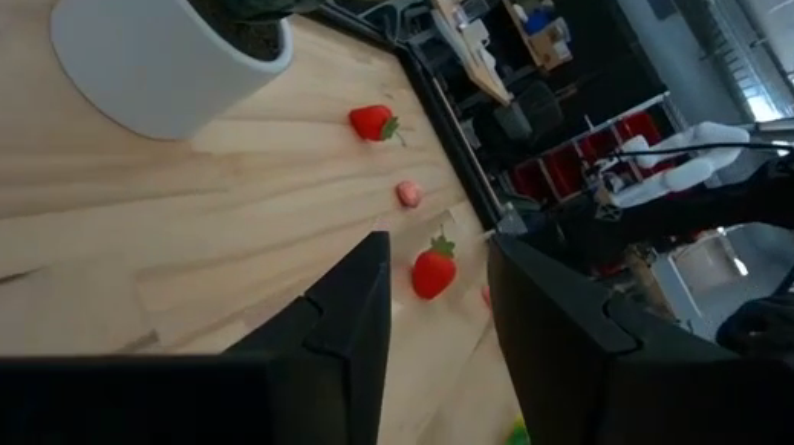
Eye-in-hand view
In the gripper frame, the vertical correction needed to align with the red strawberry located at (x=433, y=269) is 7.1 inches down.
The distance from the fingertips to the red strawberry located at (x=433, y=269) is 13.8 inches.
